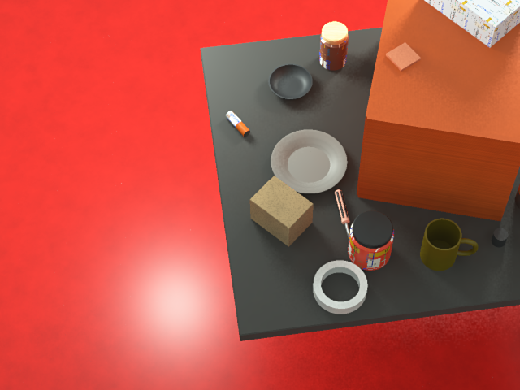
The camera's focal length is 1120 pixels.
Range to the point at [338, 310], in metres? 2.14 m
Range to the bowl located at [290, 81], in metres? 2.44 m
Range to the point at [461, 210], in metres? 2.25 m
